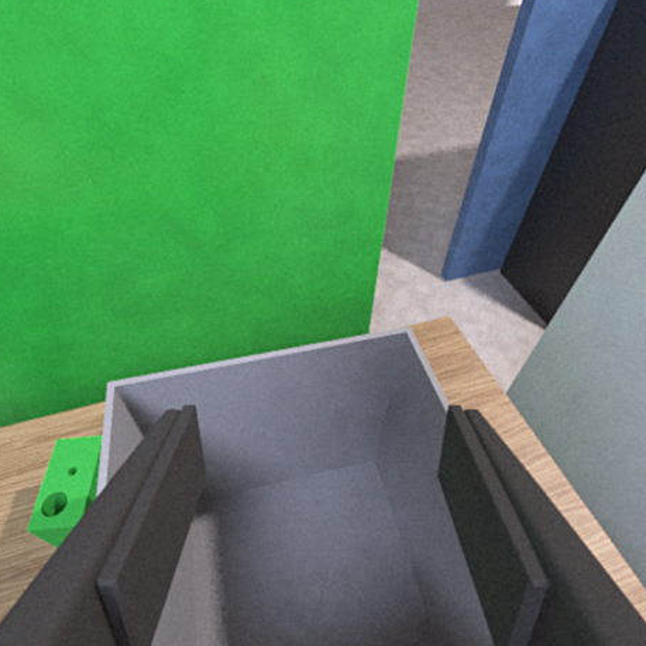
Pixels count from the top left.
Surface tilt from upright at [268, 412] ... 0°
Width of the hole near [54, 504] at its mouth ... 2.0 cm
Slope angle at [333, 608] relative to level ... 0°
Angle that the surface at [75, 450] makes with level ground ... 0°
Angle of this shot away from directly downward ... 42°
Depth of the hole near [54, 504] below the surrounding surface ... 2.3 cm
